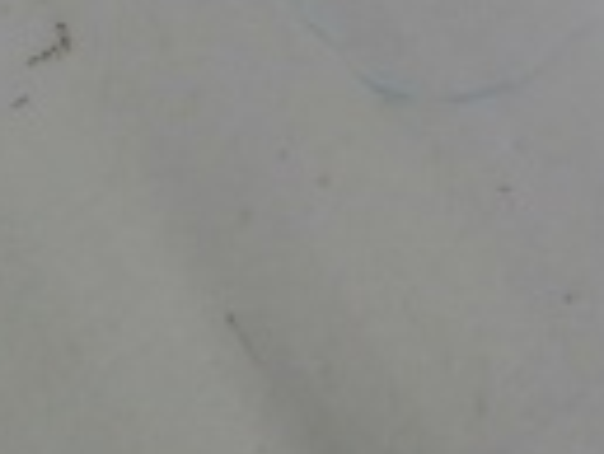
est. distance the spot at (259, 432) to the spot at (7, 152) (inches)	4.1
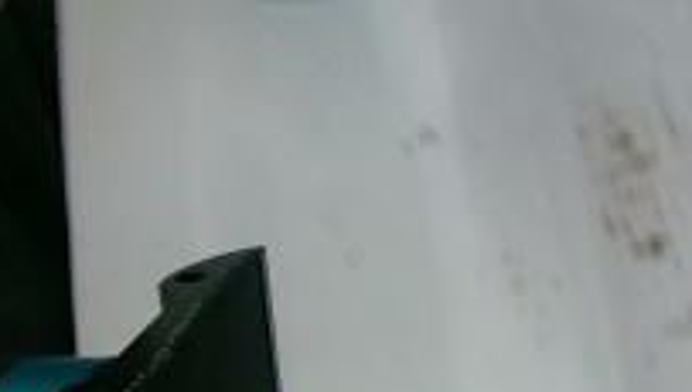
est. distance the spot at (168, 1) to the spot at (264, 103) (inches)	3.1
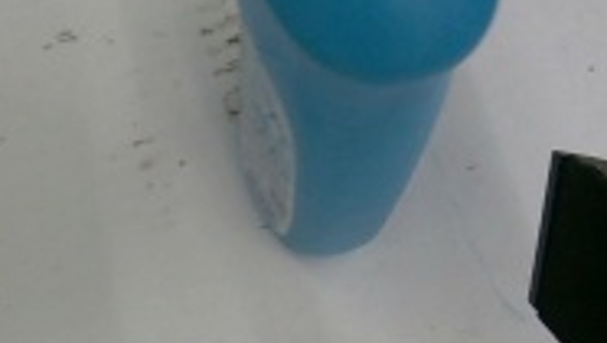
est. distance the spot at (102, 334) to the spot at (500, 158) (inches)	7.0
